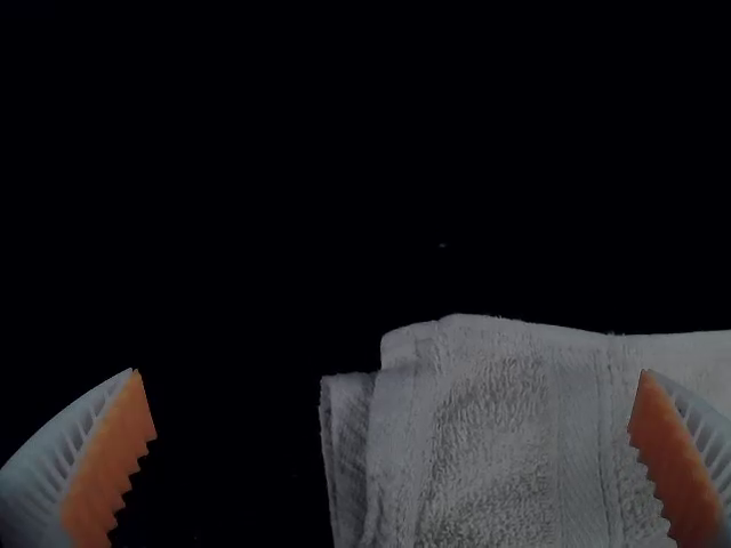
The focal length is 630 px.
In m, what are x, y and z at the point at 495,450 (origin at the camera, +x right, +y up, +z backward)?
(0.029, -0.049, -0.181)

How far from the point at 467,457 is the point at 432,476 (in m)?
0.01

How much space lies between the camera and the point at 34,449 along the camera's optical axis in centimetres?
8.8

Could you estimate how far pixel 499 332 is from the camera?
7.74 inches

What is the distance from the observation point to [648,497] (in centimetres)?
18.1

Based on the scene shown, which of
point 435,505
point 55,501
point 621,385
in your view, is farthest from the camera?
point 621,385

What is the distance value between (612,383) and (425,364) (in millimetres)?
68

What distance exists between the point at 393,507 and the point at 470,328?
60 millimetres

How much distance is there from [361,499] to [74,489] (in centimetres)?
10.9

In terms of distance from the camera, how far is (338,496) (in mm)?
186

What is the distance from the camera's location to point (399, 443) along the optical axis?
173 mm

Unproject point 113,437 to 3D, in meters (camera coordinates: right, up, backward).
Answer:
(-0.052, -0.028, -0.101)

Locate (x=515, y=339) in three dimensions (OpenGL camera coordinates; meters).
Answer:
(0.037, -0.017, -0.198)

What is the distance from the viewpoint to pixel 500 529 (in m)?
0.17

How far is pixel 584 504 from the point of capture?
0.18m

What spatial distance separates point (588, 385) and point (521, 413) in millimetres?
29

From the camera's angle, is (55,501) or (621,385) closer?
(55,501)

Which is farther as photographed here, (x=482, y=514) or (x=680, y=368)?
(x=680, y=368)

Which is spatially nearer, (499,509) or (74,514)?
(74,514)

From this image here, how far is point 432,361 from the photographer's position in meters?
0.18

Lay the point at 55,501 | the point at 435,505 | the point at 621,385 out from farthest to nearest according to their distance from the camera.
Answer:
the point at 621,385
the point at 435,505
the point at 55,501

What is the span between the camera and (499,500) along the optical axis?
0.17 metres
